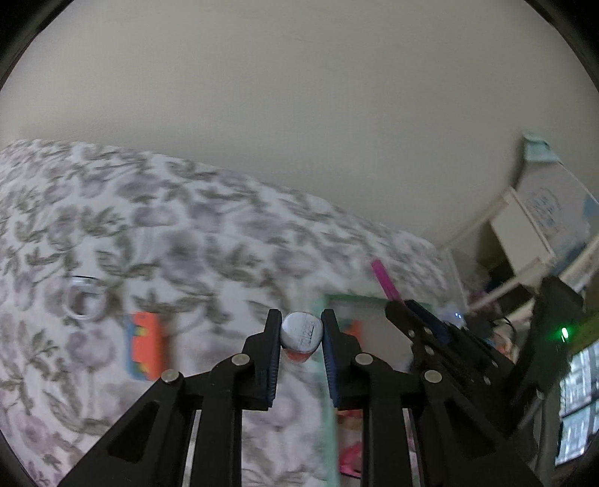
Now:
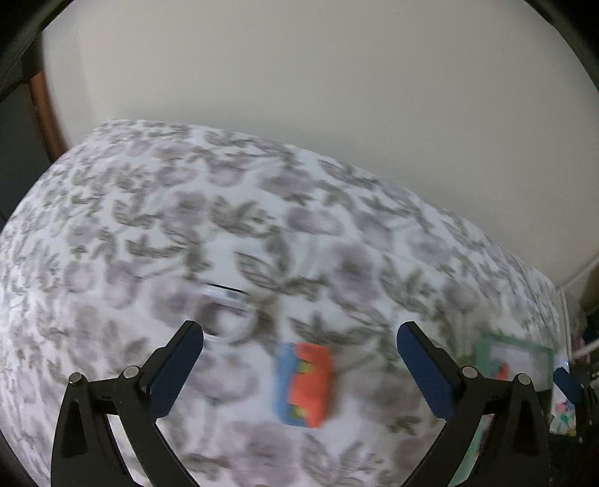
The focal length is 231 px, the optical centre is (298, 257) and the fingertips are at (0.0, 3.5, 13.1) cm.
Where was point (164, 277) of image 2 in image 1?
[51, 278]
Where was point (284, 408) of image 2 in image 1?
[132, 367]
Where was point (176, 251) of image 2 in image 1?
[57, 256]
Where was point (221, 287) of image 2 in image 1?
[82, 277]
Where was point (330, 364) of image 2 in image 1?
[161, 328]
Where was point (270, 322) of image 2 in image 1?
[118, 301]
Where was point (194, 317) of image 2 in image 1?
[69, 305]
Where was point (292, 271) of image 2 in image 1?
[134, 259]
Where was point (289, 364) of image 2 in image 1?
[130, 329]
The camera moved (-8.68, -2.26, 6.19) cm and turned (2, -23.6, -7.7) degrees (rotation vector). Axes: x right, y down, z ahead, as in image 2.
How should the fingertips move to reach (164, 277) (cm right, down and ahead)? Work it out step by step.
Same point in image 1: (51, 278)
Lens distortion: too large to triangulate
Estimated depth ≈ 20.8 cm
Right of the camera ≈ -13.7 cm
Down from the camera ≈ 2.0 cm
Offset = (right, down, depth) - fingertips = (-13.7, 2.0, 20.8) - (0.0, 3.5, 13.1) = (-13.7, -1.5, 7.7) cm
Is that point where the fingertips would close? no
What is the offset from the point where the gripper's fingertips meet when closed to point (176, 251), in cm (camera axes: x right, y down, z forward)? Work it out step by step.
Same point in image 1: (57, 256)
Lens distortion: too large to triangulate
Estimated depth ≈ 22.6 cm
Right of the camera ≈ -13.3 cm
Down from the camera ≈ -0.7 cm
Offset = (right, down, depth) - fingertips = (-13.3, -0.7, 22.6) - (0.0, 3.5, 13.1) = (-13.3, -4.2, 9.5) cm
Is that point where the fingertips would close? no
